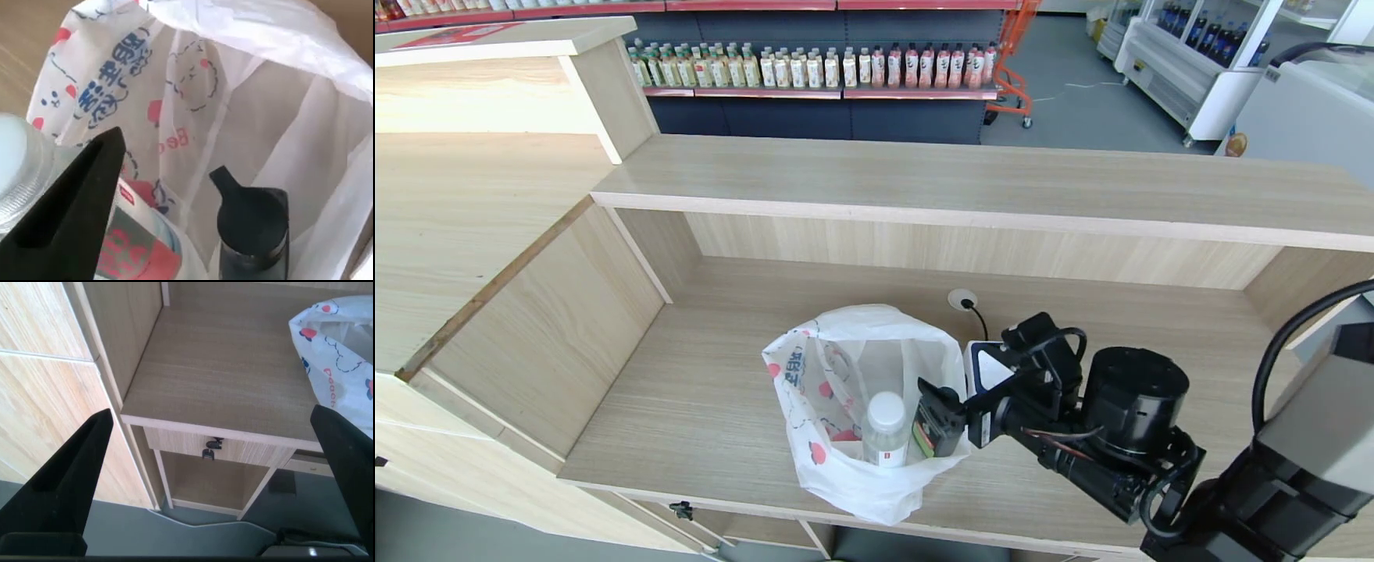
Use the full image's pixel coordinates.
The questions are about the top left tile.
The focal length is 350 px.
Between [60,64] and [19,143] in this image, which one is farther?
[60,64]

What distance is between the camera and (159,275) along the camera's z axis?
0.211m

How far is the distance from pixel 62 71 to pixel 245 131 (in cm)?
16.7

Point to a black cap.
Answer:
(249, 248)

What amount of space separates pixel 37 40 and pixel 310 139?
0.374 m

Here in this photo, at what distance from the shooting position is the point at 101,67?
0.357 meters

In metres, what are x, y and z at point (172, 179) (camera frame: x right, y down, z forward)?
(-0.011, 0.035, 0.313)

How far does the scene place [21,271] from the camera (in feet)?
0.240

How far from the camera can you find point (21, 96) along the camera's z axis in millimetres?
435

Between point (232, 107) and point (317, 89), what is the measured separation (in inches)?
3.28

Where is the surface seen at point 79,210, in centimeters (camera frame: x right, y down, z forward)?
(-2.6, 1.7, 9.0)

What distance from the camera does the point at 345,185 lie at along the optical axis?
0.219 m

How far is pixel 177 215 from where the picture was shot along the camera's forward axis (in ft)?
0.976

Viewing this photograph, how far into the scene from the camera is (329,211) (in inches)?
8.45

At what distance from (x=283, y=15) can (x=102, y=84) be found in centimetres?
18.4

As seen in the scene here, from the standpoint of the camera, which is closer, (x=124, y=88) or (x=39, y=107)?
(x=39, y=107)

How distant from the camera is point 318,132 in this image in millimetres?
285
